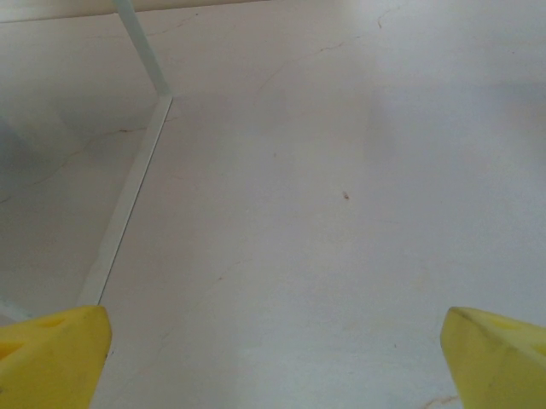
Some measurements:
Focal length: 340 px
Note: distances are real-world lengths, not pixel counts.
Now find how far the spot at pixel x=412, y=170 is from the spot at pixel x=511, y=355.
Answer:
15.3 cm
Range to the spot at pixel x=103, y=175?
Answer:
24.1 cm
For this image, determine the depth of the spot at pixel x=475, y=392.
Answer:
8.0 cm
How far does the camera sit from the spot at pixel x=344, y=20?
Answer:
34.2 cm
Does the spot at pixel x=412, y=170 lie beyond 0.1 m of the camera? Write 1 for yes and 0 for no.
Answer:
1
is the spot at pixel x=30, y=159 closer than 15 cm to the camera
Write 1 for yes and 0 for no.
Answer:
0
